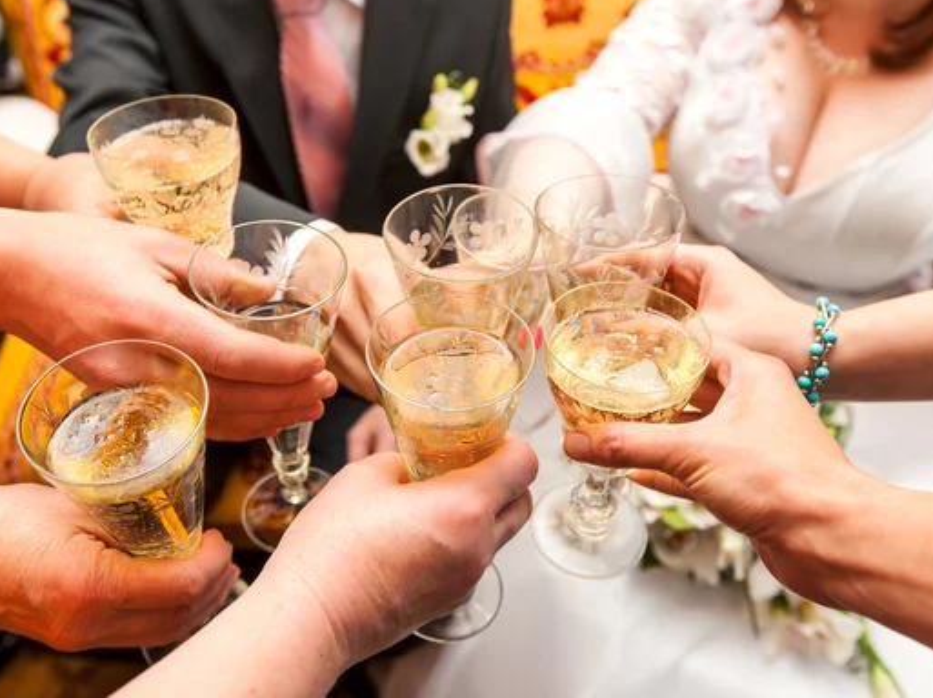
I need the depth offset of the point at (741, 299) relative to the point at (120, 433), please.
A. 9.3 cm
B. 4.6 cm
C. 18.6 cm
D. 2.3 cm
A
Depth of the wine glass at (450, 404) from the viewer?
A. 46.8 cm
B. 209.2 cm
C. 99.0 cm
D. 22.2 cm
A
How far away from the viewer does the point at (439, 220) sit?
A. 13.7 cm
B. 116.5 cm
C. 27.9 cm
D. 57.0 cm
D
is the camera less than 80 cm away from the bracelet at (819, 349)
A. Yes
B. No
A
